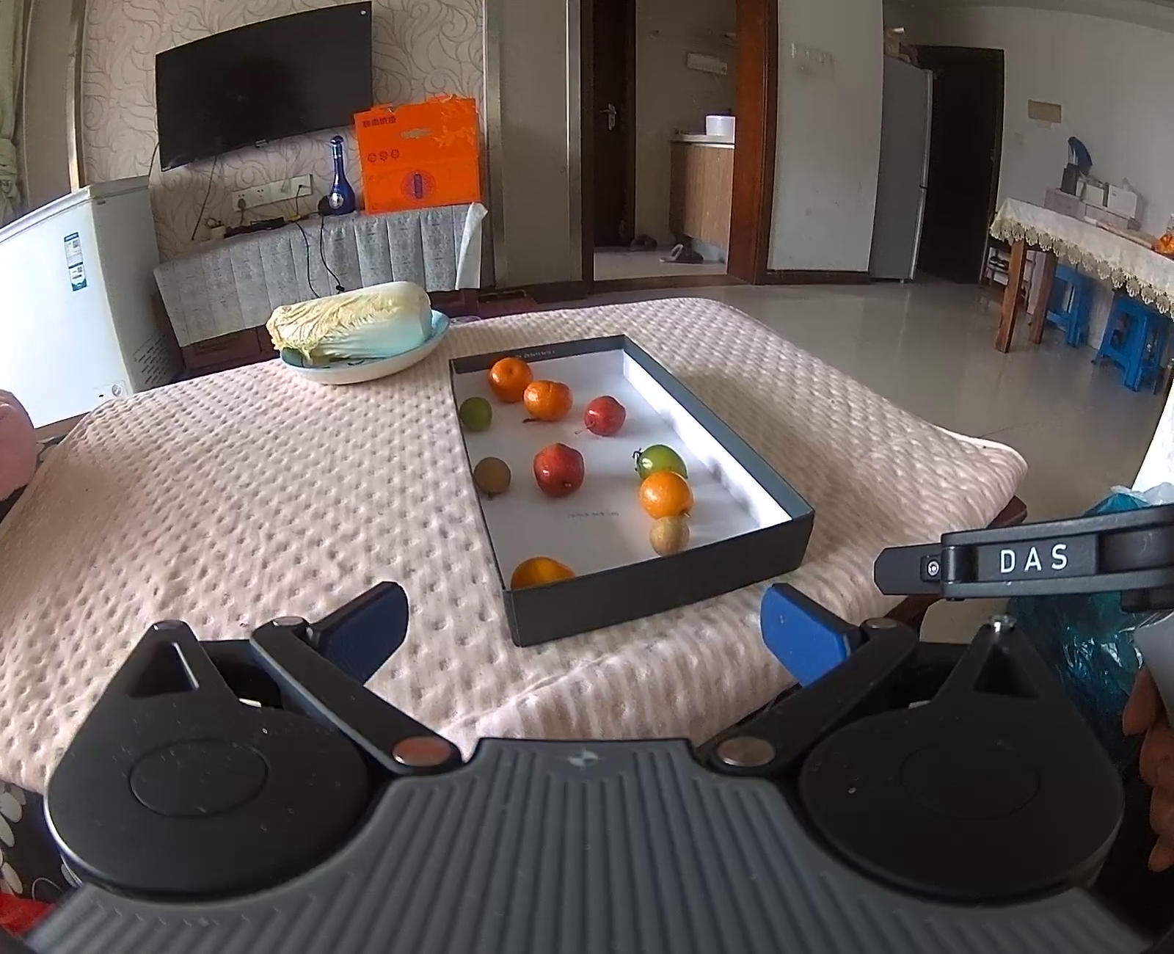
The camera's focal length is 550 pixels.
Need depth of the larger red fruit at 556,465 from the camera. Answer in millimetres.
353 mm

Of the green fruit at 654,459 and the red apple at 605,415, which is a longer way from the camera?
the red apple

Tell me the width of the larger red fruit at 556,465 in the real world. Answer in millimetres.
33 mm

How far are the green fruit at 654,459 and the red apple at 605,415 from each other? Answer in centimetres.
7.2 cm

